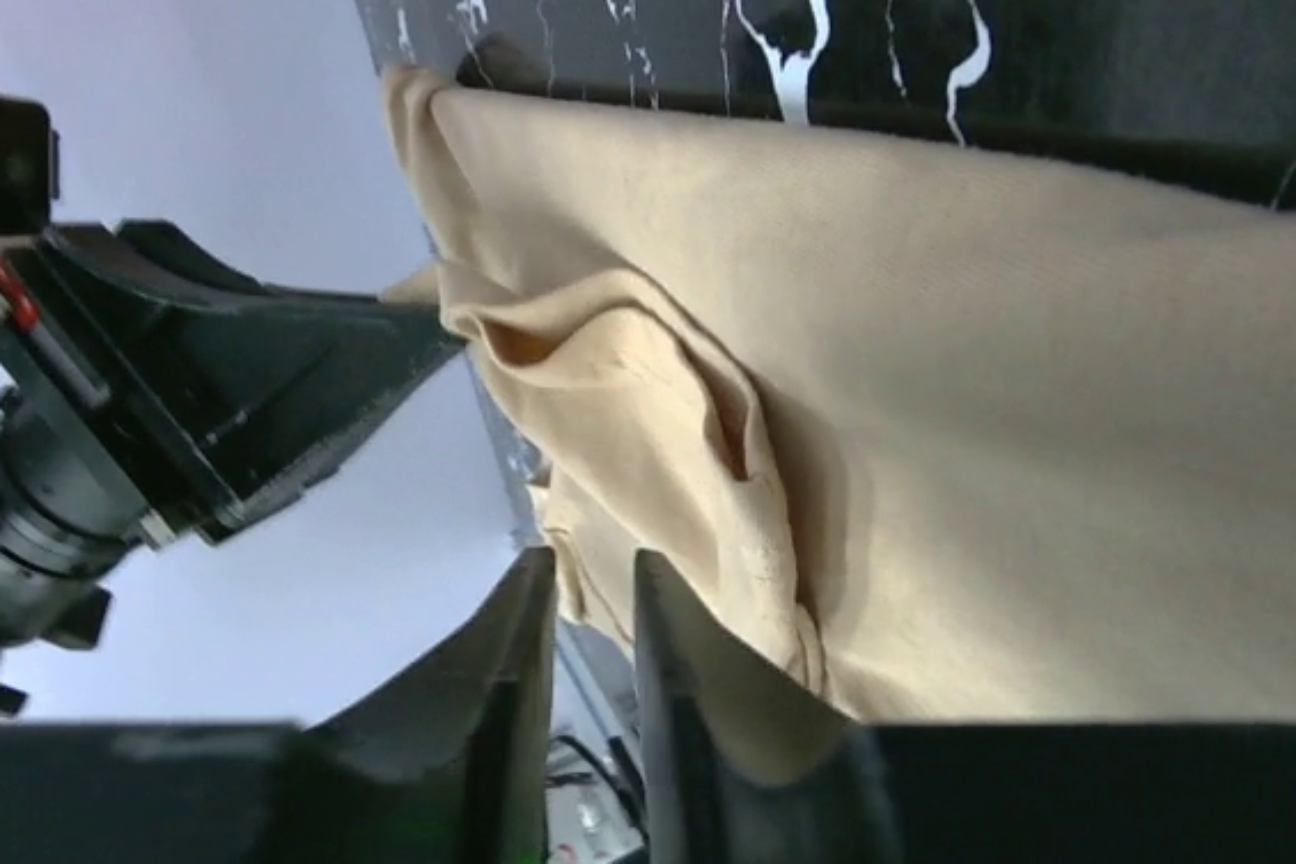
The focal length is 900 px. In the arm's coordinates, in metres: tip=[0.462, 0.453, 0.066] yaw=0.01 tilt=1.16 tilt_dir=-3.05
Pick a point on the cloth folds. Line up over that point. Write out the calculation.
Cloth folds: pixel (732, 434)
Going straight down, the gripper lands at: (817, 471)
Offset right in the picture ≈ -0.020 m
Offset up in the picture ≈ -0.013 m, after correcting for the viewing angle (in raw pixels, the point is above the landing spot)
Picture right, in the arm's axes = (cos(yaw), sin(yaw)) = (cos(0.01), sin(0.01)) = (1.000, 0.010)
Picture up, in the arm's axes = (-sin(yaw), cos(yaw)) = (-0.010, 1.000)
Move = offset right × picture right + offset up × picture up = -0.020 × (1.000, 0.010) + (-0.013) × (-0.010, 1.000) = (-0.020, -0.013) m
Target = tip + move = (0.462, 0.453) + (-0.020, -0.013) = (0.442, 0.440) m
Length of the move = √((-0.020)² + (-0.013)²) = 0.024 m
Lined up before the move (within 0.02 m)? 0.024 ≥ 0.02, so no
